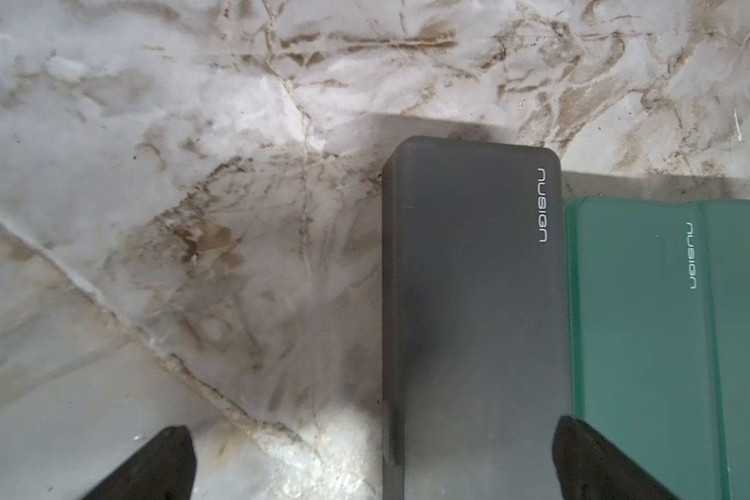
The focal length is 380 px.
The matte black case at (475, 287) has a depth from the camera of 0.13 metres.
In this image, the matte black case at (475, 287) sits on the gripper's right.
